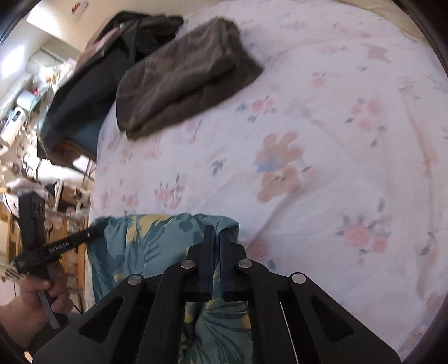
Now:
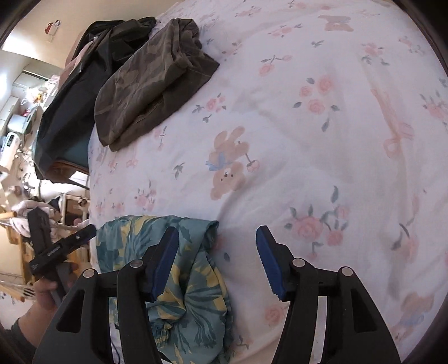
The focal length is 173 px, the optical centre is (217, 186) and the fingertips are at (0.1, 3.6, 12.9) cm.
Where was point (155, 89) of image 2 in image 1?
[197, 79]
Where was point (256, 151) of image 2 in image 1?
[310, 158]
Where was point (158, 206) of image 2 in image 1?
[186, 204]
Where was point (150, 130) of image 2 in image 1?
[179, 122]
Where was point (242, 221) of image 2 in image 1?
[294, 226]
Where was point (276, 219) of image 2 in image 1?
[328, 226]
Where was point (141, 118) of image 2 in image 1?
[172, 107]
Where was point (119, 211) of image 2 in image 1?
[131, 204]
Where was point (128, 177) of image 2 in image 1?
[147, 168]
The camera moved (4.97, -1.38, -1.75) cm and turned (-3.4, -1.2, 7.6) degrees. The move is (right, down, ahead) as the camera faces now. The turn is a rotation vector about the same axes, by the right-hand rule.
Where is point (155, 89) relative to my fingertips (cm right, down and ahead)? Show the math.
In image 1: (197, 79)
Lens distortion: too large to triangulate
Depth ≈ 23.1 cm
Right of the camera ≈ -9.7 cm
Down from the camera ≈ -15.4 cm
From the fingertips = (right, down, depth) − fingertips = (-9.7, -15.4, 23.1) − (0.1, 3.6, 12.9) = (-9.8, -19.0, 10.2) cm
Would closing now pinch that exact spot? no
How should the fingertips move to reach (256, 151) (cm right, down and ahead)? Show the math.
In image 1: (310, 158)
Lens distortion: too large to triangulate
Depth ≈ 15.8 cm
Right of the camera ≈ 3.7 cm
Down from the camera ≈ -3.3 cm
From the fingertips = (right, down, depth) − fingertips = (3.7, -3.3, 15.8) − (0.1, 3.6, 12.9) = (3.6, -6.9, 2.9) cm
Would closing now pinch that exact spot? no
